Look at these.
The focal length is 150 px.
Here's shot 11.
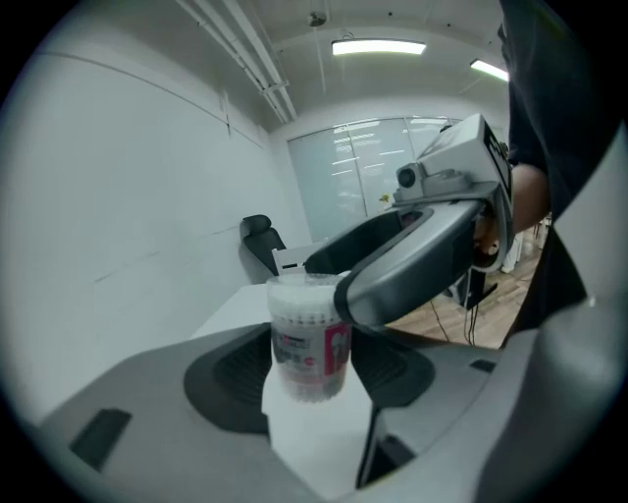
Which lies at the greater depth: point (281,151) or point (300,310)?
point (281,151)
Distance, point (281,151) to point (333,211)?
54.6 inches
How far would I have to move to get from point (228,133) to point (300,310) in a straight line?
70.2 inches
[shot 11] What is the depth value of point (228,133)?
43.4 inches
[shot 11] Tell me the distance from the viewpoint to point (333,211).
98.9 inches
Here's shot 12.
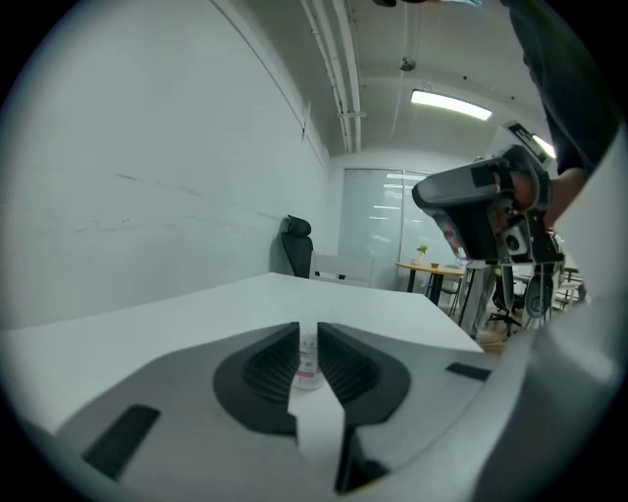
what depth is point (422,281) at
84.6 inches
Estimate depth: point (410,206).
86.2 inches
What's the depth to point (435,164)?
78.3 inches
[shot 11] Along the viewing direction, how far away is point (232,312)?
19.7 inches
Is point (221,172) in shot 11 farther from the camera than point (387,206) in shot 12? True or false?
false
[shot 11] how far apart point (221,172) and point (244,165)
17.9 inches
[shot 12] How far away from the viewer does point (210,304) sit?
10.7 inches
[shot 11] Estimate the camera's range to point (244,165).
53.8 inches
